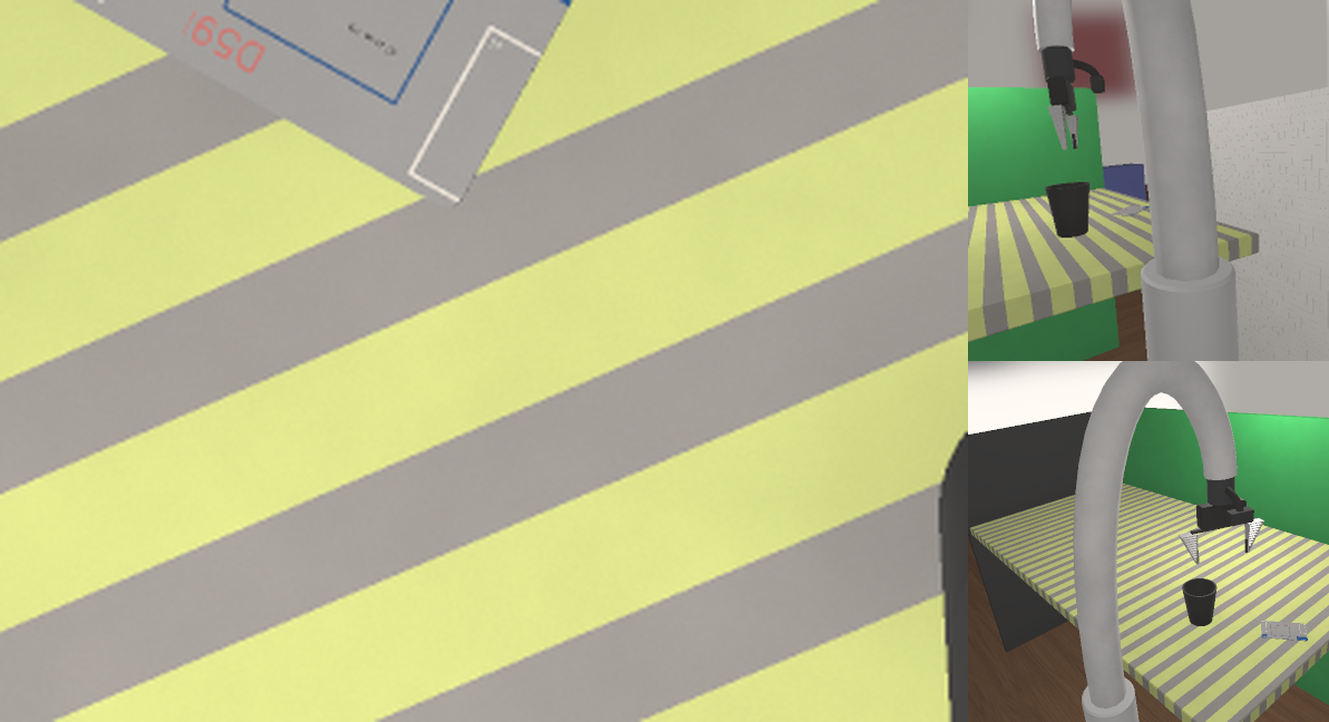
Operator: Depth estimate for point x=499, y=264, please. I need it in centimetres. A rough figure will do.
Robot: roughly 24 cm
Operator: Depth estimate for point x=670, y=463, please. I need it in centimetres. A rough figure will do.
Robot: roughly 24 cm
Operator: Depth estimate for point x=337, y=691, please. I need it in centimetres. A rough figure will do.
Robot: roughly 26 cm
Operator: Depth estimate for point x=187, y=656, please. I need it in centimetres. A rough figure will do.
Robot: roughly 26 cm
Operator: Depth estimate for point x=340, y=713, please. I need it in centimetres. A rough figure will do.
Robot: roughly 26 cm
